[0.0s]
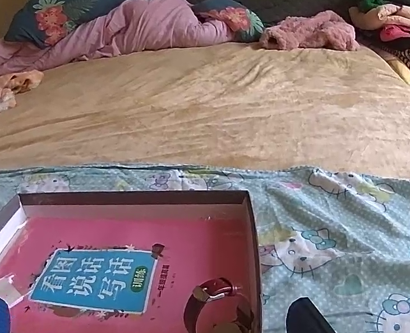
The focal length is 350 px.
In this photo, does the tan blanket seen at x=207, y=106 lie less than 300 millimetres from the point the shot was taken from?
no
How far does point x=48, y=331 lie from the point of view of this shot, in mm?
259
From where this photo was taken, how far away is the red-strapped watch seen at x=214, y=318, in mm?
275
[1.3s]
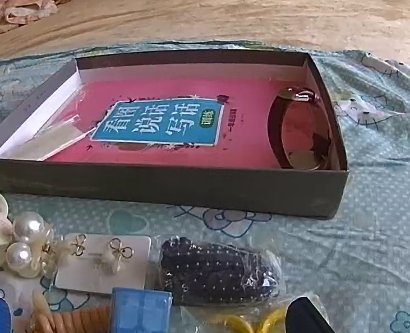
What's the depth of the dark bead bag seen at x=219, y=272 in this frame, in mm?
188
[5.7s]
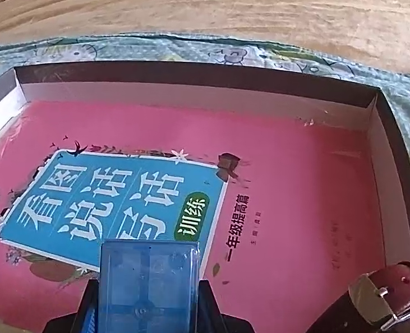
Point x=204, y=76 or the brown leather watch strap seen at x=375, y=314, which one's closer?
brown leather watch strap seen at x=375, y=314
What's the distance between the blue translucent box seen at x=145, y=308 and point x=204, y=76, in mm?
186
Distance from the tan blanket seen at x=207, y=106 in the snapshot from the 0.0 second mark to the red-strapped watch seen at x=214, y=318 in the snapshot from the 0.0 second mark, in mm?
542
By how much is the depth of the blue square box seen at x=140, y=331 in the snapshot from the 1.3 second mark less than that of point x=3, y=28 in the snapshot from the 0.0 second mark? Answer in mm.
2178
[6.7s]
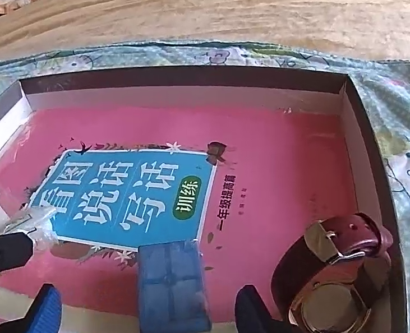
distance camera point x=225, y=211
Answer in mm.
199
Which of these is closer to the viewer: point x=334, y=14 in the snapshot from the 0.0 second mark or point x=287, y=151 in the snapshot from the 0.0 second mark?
point x=287, y=151 in the snapshot from the 0.0 second mark
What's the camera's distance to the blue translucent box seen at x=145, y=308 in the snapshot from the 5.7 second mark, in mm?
92
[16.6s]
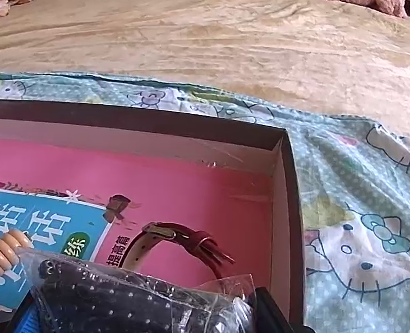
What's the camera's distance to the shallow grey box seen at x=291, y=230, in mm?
166
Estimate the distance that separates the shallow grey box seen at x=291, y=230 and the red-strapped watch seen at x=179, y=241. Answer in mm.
62
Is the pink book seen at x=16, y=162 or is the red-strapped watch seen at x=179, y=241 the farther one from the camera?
pink book
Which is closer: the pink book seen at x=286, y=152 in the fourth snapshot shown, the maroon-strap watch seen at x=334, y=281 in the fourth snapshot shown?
maroon-strap watch
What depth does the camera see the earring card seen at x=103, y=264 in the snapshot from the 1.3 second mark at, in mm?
205
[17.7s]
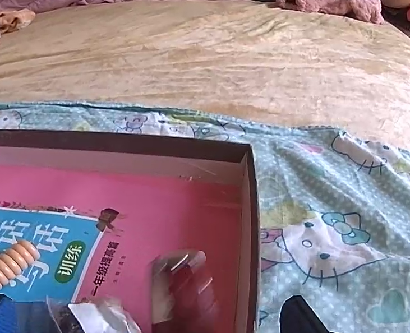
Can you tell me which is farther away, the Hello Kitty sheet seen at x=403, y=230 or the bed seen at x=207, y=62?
bed
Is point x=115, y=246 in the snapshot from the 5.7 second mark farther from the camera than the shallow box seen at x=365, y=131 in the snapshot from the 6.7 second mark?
no
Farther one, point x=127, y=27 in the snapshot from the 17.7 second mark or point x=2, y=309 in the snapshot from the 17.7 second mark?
point x=127, y=27 in the snapshot from the 17.7 second mark
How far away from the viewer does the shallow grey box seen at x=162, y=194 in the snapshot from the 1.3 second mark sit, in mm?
243
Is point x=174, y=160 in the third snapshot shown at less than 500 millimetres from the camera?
yes
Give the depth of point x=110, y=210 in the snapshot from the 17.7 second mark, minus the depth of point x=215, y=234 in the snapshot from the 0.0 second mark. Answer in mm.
-134
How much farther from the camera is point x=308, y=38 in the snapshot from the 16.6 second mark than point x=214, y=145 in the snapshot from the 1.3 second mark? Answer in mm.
277
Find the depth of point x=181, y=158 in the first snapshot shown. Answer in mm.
544
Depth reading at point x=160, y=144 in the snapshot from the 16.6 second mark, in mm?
245
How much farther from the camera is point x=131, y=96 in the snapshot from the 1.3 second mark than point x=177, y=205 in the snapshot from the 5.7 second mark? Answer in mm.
205
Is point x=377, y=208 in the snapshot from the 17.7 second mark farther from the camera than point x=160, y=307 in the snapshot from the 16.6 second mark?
yes
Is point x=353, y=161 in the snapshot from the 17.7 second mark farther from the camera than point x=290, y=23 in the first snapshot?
no
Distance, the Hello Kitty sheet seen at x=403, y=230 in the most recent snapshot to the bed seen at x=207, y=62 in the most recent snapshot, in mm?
410
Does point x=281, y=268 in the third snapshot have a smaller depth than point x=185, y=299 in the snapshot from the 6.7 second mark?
no
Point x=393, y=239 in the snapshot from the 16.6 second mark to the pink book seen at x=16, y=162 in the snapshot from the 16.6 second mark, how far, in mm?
275
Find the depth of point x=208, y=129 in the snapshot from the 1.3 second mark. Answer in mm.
319
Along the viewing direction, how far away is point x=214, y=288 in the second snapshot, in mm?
185
